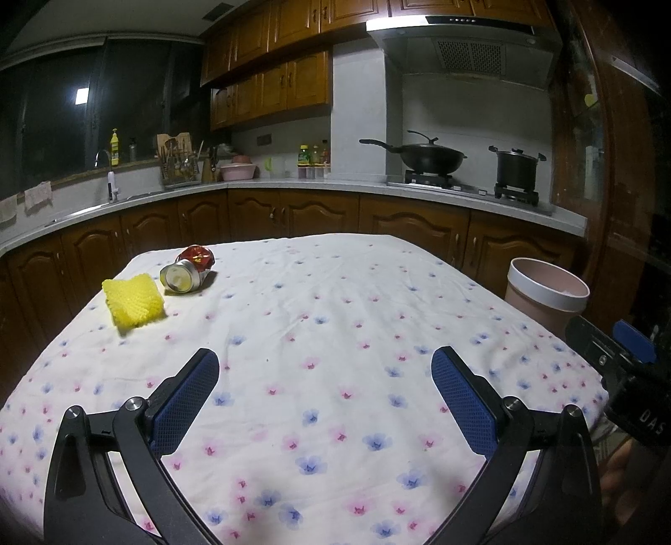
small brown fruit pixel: not in view
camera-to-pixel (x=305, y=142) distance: 1708 mm
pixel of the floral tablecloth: (x=335, y=293)
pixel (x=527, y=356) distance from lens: 211 mm
